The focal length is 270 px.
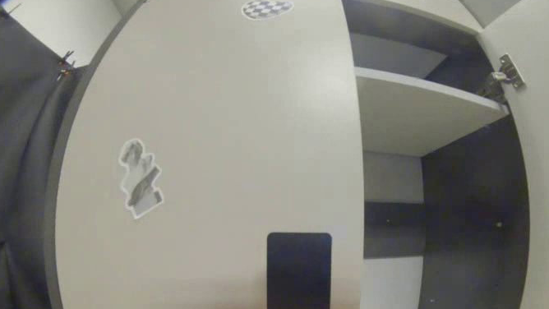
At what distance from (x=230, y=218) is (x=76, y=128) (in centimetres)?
17.5

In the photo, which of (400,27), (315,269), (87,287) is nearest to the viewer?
(315,269)

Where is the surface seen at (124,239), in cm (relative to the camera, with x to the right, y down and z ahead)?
(-10.6, 6.1, 15.3)

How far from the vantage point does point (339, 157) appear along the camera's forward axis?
0.546 ft

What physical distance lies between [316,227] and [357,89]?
120mm

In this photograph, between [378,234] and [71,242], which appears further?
[378,234]

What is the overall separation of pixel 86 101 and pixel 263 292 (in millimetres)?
241

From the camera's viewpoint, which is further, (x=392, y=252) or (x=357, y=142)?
(x=392, y=252)

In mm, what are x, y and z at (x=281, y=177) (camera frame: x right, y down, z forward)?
(4, 17, 164)

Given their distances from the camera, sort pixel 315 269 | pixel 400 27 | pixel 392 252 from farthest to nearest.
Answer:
pixel 392 252, pixel 400 27, pixel 315 269

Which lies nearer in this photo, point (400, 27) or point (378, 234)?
point (400, 27)

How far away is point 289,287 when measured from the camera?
10.3cm

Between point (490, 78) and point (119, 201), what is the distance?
30.9cm

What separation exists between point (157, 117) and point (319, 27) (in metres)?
0.164

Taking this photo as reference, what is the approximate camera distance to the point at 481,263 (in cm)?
16.1

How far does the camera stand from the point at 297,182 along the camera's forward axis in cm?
16.2

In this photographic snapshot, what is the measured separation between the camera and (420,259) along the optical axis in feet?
0.873

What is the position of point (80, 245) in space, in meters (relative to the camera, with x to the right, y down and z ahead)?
(-0.154, 0.068, 0.152)

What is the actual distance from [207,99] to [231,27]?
0.096 meters

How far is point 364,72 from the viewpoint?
176 millimetres

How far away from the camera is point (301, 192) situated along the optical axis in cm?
15.9

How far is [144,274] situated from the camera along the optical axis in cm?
14.4

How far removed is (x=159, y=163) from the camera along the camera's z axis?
172 mm
